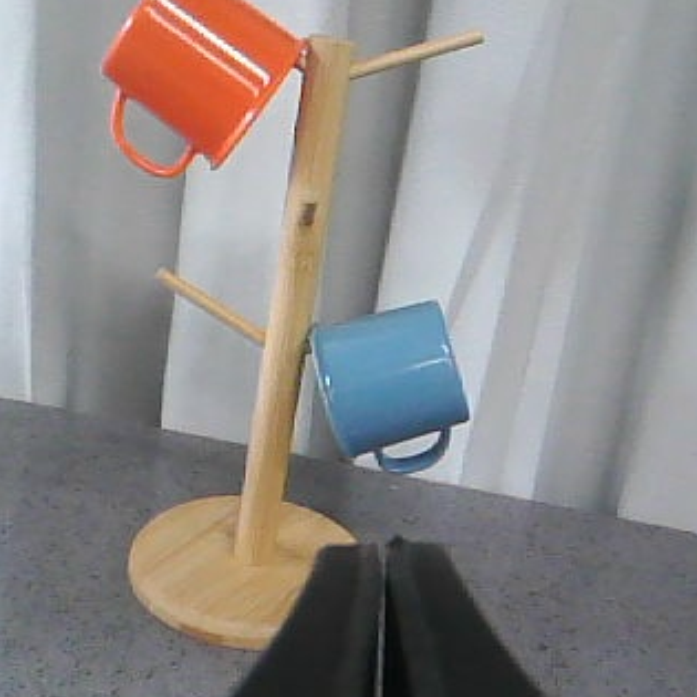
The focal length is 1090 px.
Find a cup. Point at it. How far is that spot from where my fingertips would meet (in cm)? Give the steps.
Where the fingertips would meet: at (405, 658), depth: about 11.7 cm
Cup: at (195, 54), depth: about 46.9 cm
Ahead = object depth - fingertip depth = 46.9 - 11.7 = 35.2 cm
Right of the fingertips: about -8.1 cm
Down from the fingertips: about -16.3 cm
Straight-line distance = sqrt(ahead^2 + right^2 + down^2) = sqrt(35.2^2 + (-8.1)^2 + (-16.3)^2) = 39.6 cm
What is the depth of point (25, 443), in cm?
68.9
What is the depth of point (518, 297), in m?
0.681
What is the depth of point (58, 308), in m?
0.734
